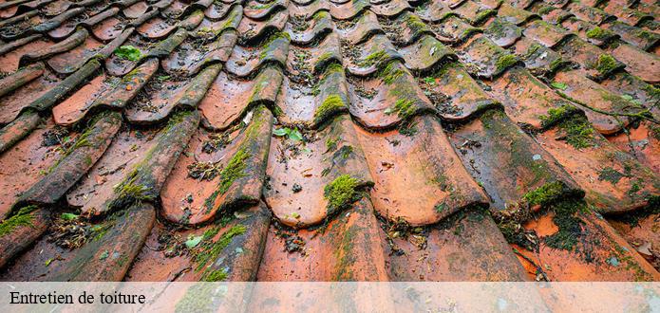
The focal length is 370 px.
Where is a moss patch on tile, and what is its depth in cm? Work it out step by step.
Pixel: (341, 193)
Edges: (328, 211), (353, 178)
Size in pixels = √((353 − 328)² + (211 − 178)²) = 41 px
True size ≈ 8.3 cm
Distance from the camera = focal length × true size ÷ size in pixels = 370 × 8.3 ÷ 41 = 74.9 cm
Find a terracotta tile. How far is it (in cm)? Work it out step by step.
Pixel: (456, 252)
Edges: (386, 250), (509, 250)
Size in pixels = 509 − 386 = 123 px
True size ≈ 21.6 cm
Distance from the camera = focal length × true size ÷ size in pixels = 370 × 21.6 ÷ 123 = 65.0 cm
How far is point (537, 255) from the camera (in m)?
0.660
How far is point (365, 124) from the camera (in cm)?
97.2
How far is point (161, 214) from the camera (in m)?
0.728
